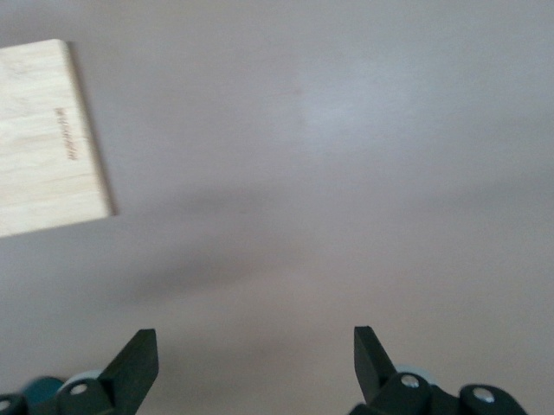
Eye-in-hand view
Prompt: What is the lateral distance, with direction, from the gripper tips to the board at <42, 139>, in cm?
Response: left: 30.4 centimeters

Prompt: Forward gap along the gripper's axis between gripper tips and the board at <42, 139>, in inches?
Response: approximately 11.8 inches

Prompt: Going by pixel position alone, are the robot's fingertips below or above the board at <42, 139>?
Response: below

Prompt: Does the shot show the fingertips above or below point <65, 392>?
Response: above

